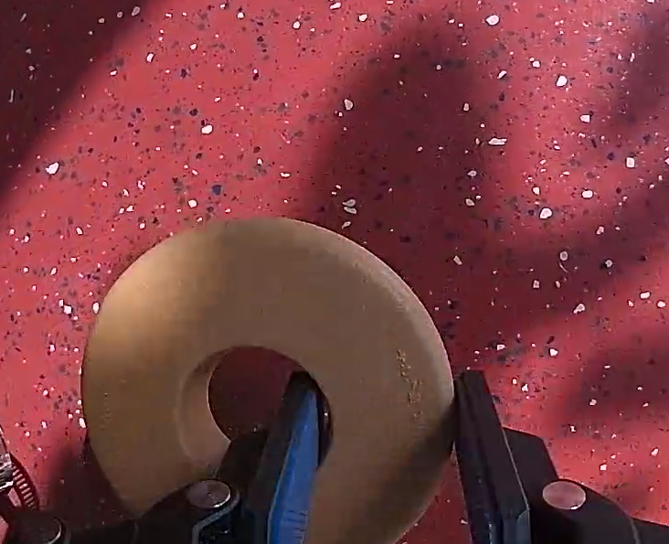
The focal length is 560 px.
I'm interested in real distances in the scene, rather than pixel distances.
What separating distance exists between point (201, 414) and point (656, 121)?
156 millimetres

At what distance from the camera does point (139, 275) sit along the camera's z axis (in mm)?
113

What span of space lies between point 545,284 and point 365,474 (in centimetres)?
8.8

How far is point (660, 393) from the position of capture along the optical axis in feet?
0.52

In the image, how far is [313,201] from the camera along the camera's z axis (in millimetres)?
181

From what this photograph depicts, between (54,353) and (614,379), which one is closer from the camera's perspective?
(614,379)

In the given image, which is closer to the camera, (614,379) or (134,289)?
(134,289)

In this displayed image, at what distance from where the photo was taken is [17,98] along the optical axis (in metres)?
0.21

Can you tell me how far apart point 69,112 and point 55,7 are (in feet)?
0.16

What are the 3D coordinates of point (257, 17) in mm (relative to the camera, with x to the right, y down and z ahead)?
(-28, -86, 178)

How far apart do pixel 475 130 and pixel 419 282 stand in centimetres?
5.1

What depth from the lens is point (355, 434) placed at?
113mm

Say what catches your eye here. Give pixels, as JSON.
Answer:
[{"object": "gold ring", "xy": [263, 349]}]

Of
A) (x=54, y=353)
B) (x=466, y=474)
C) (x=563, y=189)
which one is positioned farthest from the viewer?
(x=54, y=353)

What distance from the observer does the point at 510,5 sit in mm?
158

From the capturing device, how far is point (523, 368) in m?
0.17

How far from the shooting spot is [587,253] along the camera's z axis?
0.16 metres

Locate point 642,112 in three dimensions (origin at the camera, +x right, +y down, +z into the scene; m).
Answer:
(0.096, -0.049, 0.152)
